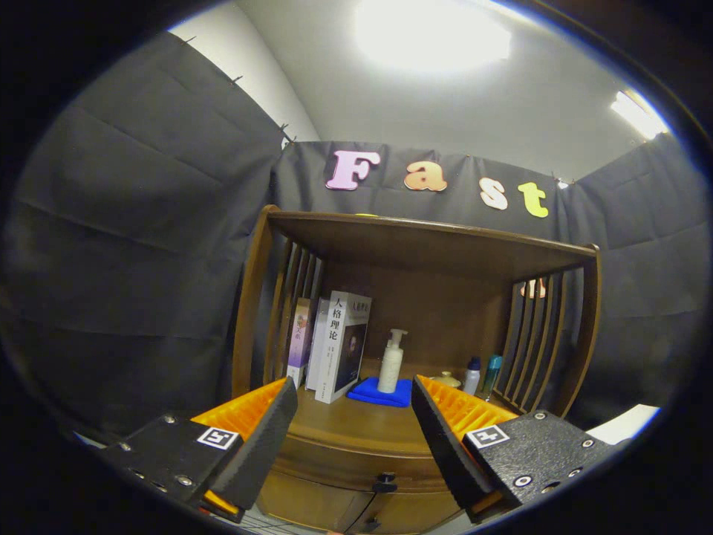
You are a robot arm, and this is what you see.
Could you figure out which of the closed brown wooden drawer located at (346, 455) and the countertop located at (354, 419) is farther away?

The countertop.

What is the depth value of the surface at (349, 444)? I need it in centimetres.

Roughly 27 centimetres.

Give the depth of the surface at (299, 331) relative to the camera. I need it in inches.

Roughly 19 inches.

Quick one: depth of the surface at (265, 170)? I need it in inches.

Roughly 49 inches.

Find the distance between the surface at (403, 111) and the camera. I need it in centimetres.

Roughly 218 centimetres.

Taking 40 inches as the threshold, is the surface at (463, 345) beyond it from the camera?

Nope.

